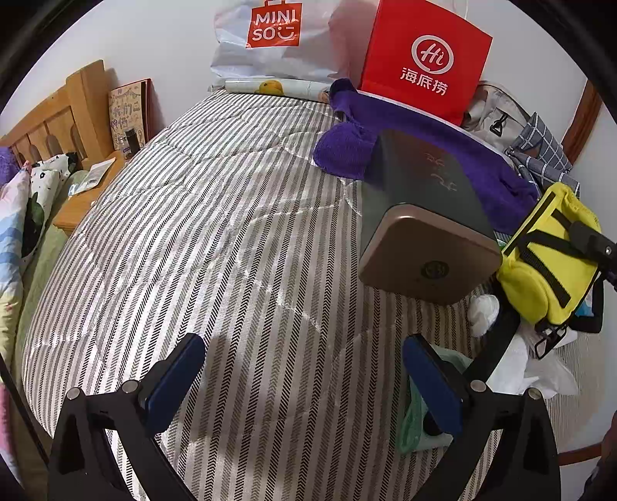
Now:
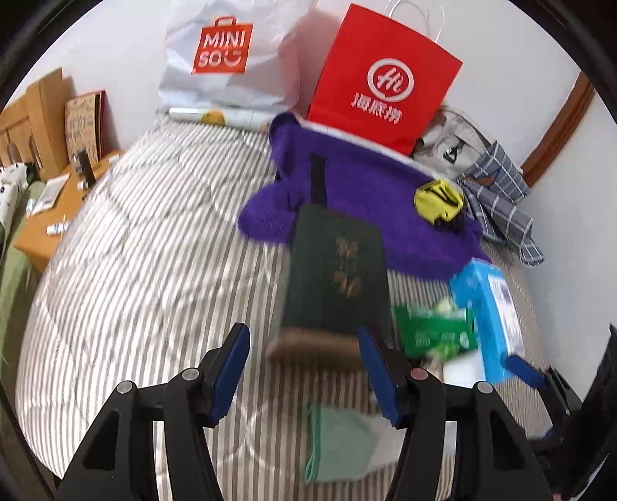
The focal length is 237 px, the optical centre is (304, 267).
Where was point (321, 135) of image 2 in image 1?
[378, 100]
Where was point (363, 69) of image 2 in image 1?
[407, 45]
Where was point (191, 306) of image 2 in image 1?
[266, 224]
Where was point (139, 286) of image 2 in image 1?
[202, 207]
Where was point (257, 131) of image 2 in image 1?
[315, 100]
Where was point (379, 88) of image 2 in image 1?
[423, 61]
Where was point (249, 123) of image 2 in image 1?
[307, 91]
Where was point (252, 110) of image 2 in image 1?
[309, 80]
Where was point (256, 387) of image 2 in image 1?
[346, 313]
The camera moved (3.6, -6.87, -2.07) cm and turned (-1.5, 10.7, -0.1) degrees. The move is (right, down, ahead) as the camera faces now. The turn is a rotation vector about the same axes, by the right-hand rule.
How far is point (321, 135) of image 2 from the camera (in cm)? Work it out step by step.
Same point in image 1: (378, 100)
Lens distortion: too large to triangulate
Depth ≈ 32.9 cm
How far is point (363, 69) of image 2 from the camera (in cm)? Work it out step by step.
Same point in image 1: (407, 45)
Lens distortion: too large to triangulate
Depth ≈ 28.7 cm
